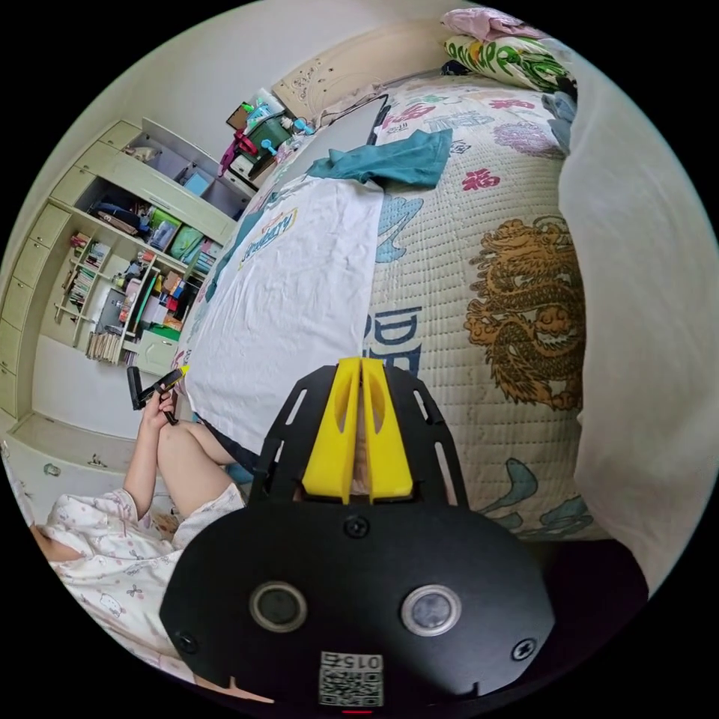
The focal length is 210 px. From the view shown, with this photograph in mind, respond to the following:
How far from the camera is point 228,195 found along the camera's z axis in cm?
331.3

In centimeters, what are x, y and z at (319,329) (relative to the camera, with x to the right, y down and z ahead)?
(-6.6, -6.5, 38.0)

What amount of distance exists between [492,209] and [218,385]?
81.4 centimetres

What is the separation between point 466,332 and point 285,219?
0.749m

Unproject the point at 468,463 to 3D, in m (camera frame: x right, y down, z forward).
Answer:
(0.136, 0.118, 0.218)

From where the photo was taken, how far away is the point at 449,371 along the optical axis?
25.8cm

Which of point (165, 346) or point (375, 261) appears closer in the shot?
point (375, 261)

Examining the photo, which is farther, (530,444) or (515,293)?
(515,293)

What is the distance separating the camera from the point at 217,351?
65.1 cm

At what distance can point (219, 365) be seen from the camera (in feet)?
1.991

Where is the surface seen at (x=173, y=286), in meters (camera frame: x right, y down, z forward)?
(-3.538, -1.522, 3.033)

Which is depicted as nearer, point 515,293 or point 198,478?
point 515,293

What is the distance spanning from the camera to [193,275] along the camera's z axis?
318.6 centimetres

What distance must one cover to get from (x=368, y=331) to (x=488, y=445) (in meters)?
0.245

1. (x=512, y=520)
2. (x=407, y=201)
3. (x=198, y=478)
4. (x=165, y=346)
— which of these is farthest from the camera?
(x=165, y=346)

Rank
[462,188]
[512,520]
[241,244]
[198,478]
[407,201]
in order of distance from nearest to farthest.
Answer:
[512,520]
[462,188]
[407,201]
[198,478]
[241,244]

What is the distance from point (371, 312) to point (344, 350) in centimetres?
8.1

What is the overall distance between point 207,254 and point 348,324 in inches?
194.62

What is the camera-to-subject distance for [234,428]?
1.652 feet

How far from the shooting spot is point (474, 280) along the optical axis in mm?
264

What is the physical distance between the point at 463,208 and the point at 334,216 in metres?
0.313

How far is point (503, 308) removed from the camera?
23.4cm

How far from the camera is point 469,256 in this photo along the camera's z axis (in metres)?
0.277
